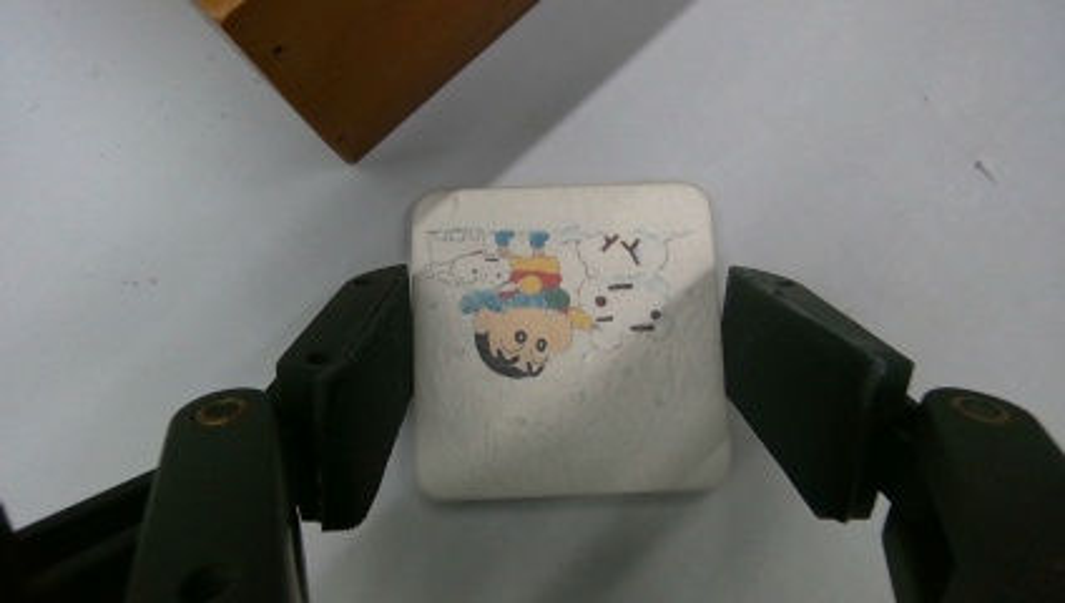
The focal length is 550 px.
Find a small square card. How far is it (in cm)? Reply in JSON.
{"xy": [571, 383], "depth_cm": 9.2}
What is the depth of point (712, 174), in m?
0.11
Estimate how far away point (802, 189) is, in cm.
11.2
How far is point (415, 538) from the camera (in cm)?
10.4
